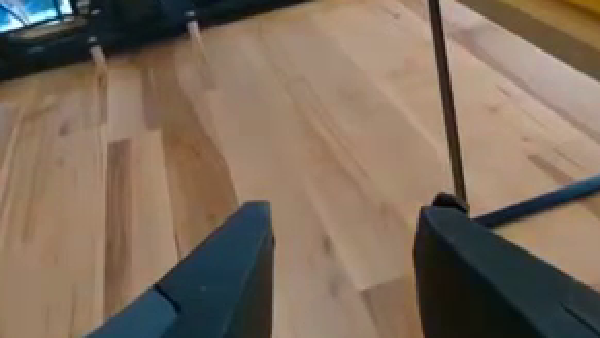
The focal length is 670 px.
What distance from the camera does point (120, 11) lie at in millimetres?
716

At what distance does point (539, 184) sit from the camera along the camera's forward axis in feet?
1.310

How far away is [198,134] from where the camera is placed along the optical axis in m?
0.527

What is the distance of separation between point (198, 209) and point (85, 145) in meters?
0.161

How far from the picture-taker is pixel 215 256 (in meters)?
0.084

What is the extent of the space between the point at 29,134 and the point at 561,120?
0.438 metres

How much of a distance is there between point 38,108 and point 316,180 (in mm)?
332

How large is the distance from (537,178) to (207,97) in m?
0.294

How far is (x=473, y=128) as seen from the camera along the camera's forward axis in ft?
1.511

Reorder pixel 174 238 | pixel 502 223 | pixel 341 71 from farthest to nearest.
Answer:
pixel 341 71 > pixel 174 238 > pixel 502 223

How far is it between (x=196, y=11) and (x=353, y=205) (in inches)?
16.61

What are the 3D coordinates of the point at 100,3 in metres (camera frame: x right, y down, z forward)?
(-0.223, -0.185, 0.722)

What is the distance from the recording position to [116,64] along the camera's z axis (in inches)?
27.35

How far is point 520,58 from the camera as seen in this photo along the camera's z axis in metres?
0.535

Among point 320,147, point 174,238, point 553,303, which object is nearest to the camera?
point 553,303

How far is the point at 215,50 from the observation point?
0.677 metres

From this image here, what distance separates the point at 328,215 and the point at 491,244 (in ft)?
1.050

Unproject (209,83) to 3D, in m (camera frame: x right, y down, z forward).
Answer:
(-0.084, -0.079, 0.608)

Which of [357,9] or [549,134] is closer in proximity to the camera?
[549,134]

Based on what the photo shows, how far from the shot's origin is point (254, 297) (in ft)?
0.259

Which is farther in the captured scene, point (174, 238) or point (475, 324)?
point (174, 238)

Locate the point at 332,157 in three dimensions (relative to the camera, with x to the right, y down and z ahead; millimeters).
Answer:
(22, -9, 462)

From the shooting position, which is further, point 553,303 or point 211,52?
point 211,52
